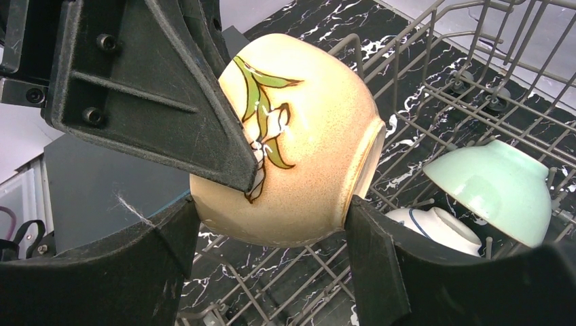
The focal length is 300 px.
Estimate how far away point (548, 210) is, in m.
0.249
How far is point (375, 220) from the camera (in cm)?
10.3
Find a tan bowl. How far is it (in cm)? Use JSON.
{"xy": [314, 132], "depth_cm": 11.4}
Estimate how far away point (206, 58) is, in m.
0.126
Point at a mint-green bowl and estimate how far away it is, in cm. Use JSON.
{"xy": [490, 176], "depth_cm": 25.2}
